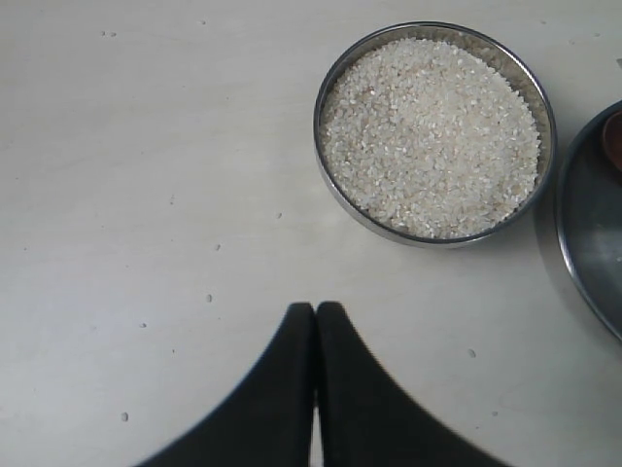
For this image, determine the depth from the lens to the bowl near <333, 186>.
Roughly 26.0 centimetres.
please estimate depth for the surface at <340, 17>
Roughly 37.3 centimetres from the viewpoint.
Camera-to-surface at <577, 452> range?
About 28.5 centimetres from the camera.
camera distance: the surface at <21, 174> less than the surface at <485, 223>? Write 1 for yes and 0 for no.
0
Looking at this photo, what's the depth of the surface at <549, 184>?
About 33.2 centimetres.
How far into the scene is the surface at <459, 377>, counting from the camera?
Roughly 29.6 centimetres.
